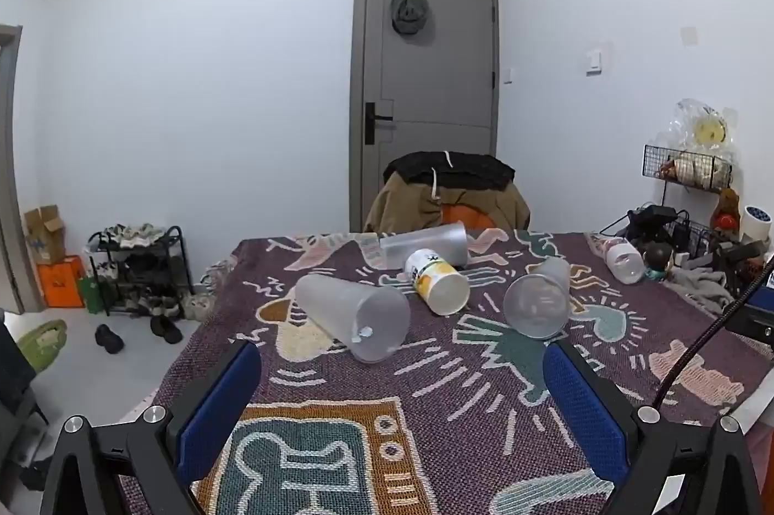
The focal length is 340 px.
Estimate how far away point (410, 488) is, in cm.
20.8
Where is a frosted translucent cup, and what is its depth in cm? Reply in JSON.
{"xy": [538, 298], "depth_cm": 39.7}
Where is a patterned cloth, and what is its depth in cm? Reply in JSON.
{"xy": [441, 454], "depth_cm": 24.0}
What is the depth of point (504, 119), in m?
1.851
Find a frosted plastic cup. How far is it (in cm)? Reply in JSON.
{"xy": [368, 318], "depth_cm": 34.9}
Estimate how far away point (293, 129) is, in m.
1.700
